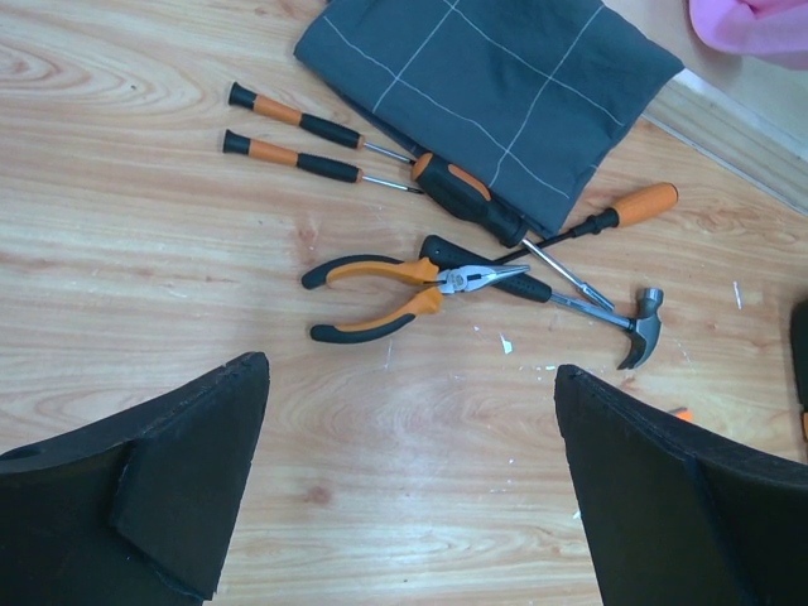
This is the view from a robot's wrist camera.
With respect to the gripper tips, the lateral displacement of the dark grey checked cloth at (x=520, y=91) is 7.8 centimeters right.
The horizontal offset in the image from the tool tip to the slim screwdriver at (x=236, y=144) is 12.0 centimeters left.
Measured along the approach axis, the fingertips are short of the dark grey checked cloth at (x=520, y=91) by 29.1 centimeters.
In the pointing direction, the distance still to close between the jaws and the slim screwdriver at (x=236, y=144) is 20.8 centimeters.
